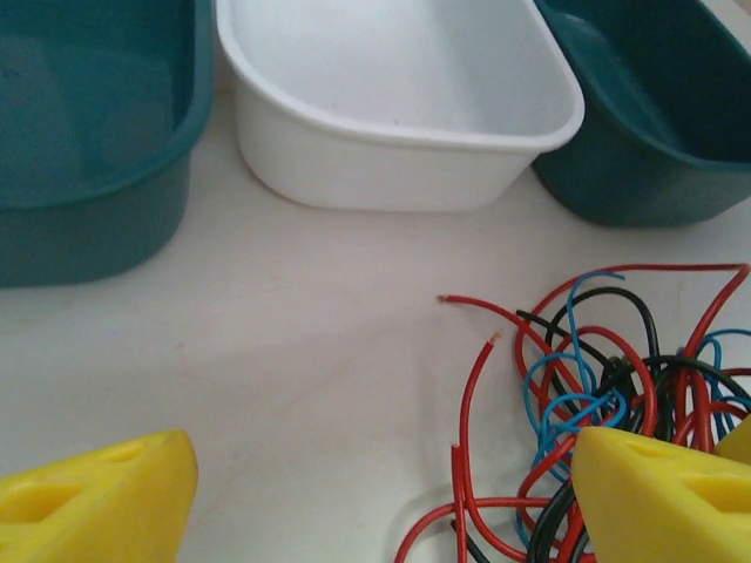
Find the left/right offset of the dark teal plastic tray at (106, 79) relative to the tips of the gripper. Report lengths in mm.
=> 131 mm to the left.
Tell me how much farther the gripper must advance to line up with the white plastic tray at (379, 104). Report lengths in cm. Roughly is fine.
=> ~21 cm.
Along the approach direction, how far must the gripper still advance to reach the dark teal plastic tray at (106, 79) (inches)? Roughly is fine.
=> ~7 in.
